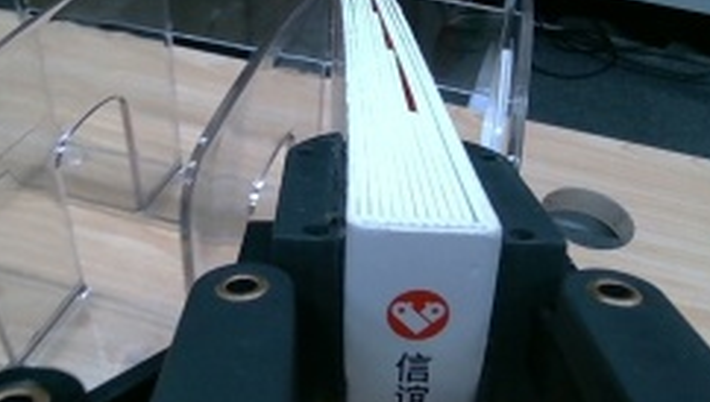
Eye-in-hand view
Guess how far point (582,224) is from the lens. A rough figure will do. ~37 cm
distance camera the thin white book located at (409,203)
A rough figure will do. ~8 cm
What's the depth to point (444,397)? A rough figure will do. ~8 cm
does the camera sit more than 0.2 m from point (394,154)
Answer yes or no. no
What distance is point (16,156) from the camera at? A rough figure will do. ~22 cm
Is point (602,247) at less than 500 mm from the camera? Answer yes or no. yes
